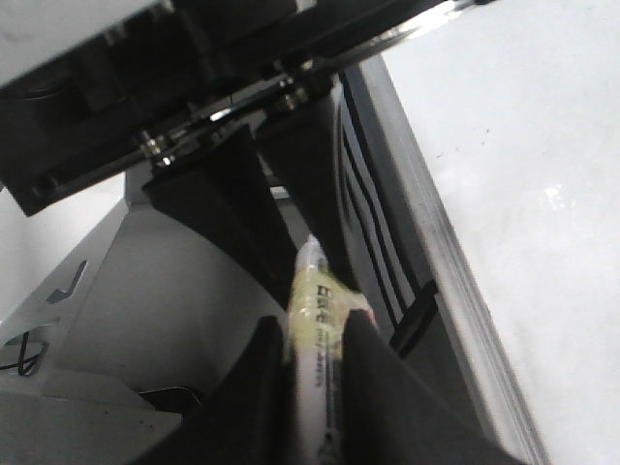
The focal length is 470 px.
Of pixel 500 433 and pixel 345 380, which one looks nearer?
pixel 345 380

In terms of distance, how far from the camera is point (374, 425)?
70mm

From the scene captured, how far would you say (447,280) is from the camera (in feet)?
0.86

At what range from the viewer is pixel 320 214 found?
0.478ft

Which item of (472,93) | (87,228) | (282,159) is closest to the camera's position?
(282,159)

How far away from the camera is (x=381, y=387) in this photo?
0.08m

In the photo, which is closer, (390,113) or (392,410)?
(392,410)

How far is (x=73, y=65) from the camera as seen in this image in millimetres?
116

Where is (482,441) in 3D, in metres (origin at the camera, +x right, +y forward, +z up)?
(0.023, 0.065, -0.030)

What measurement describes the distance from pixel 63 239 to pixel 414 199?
0.29 meters

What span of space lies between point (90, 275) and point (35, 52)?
0.37m

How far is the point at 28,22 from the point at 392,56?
280 millimetres

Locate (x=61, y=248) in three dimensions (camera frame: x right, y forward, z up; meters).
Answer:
(-0.209, 0.397, -0.022)

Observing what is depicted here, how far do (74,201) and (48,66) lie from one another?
0.32 m

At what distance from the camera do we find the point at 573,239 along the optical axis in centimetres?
22.8

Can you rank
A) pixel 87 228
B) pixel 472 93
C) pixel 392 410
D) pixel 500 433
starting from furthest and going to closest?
pixel 87 228 > pixel 472 93 > pixel 500 433 > pixel 392 410

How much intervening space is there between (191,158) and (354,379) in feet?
0.27

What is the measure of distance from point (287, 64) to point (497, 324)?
0.18 metres

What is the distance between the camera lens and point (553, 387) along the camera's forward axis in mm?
217

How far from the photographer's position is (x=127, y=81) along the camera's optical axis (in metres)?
0.12

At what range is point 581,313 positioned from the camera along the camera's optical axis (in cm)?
21.7

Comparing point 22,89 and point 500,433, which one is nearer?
point 22,89

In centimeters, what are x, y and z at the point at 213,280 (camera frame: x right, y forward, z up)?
(-26.2, 124.1, -15.2)
